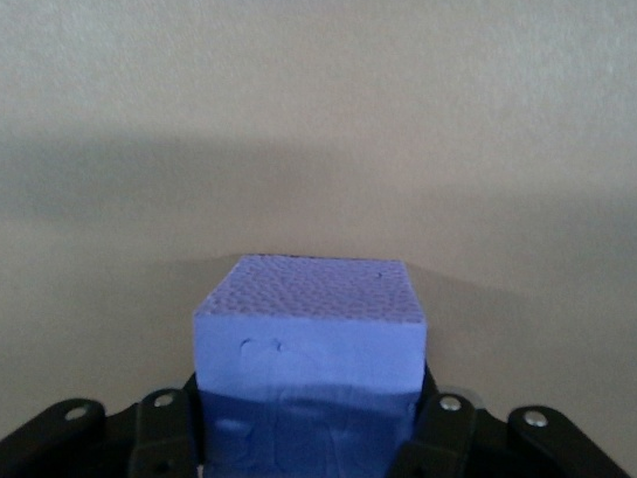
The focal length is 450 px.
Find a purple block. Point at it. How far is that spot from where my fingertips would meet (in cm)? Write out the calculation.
Where the fingertips would meet: pixel (318, 373), depth: about 16.4 cm
Purple block: pixel (311, 343), depth: about 11.1 cm
Ahead = object depth - fingertip depth = 11.1 - 16.4 = -5.3 cm
Right of the fingertips: about 0.2 cm
Down from the fingertips: about -2.8 cm
Distance = sqrt(ahead^2 + right^2 + down^2) = sqrt((-5.3)^2 + 0.2^2 + (-2.8)^2) = 6.0 cm
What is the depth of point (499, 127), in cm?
15.3
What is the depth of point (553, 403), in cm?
16.9
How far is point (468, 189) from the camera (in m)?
0.157
